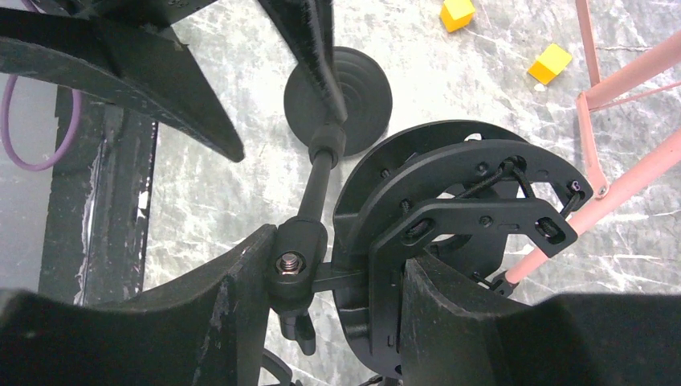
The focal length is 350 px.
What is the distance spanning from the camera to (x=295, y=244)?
0.438 feet

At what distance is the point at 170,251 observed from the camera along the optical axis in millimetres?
388

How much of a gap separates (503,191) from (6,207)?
533 millimetres

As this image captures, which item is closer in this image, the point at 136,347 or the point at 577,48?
the point at 136,347

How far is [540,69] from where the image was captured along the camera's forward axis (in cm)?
36.3

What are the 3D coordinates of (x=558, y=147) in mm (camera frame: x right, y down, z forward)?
(226, -47, 370)

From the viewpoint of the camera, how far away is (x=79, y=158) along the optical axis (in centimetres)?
40.4

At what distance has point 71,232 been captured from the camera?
395 mm

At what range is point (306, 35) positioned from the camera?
5.32 inches

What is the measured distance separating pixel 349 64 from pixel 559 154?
0.791 ft

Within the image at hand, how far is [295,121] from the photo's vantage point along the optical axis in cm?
36.5

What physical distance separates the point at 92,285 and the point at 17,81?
10.56 inches

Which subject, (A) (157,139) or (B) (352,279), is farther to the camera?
(A) (157,139)

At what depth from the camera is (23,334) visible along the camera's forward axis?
0.04m

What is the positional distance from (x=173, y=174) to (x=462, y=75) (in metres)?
0.34

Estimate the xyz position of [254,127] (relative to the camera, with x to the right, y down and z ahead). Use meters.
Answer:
(-0.106, -0.073, 0.398)

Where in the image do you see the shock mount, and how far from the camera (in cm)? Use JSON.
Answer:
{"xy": [458, 213], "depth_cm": 11.3}

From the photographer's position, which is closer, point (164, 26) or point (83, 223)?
point (164, 26)
